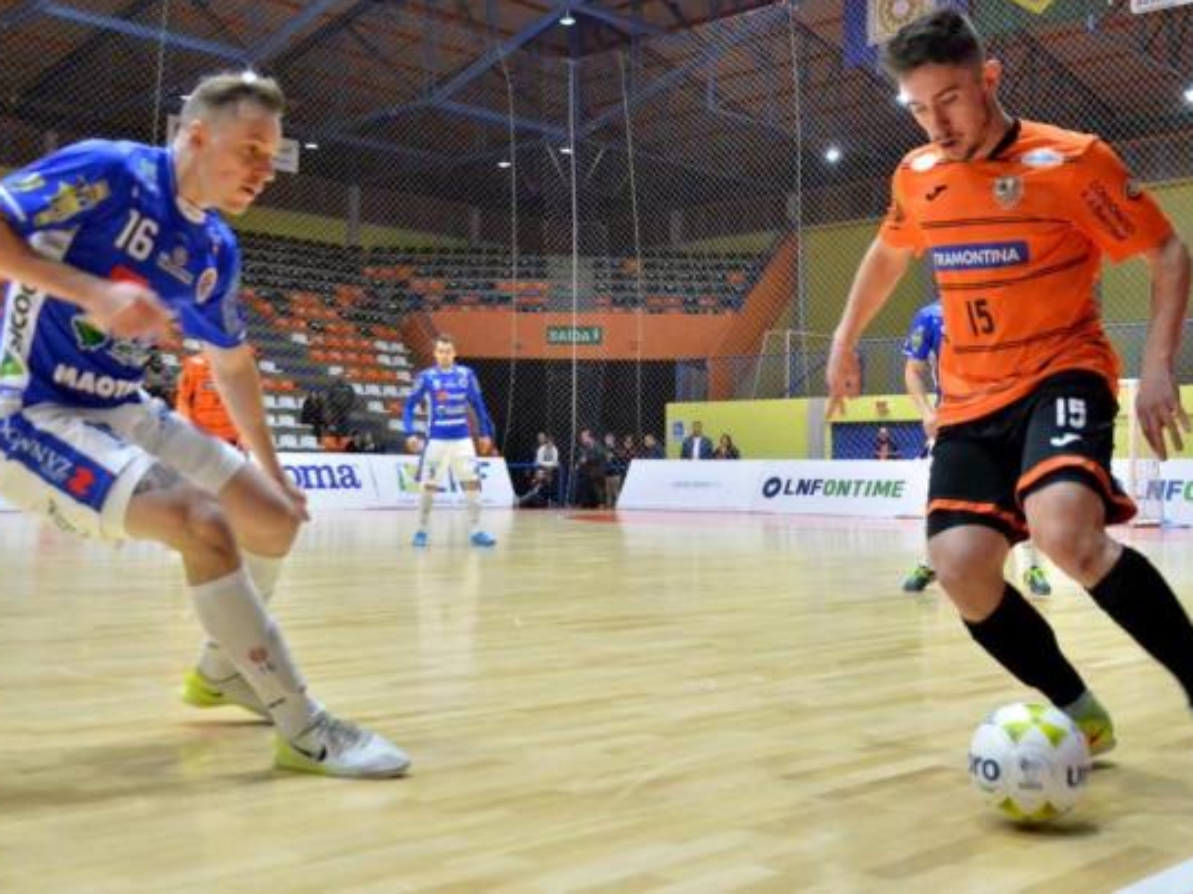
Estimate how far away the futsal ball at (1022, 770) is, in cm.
249.2
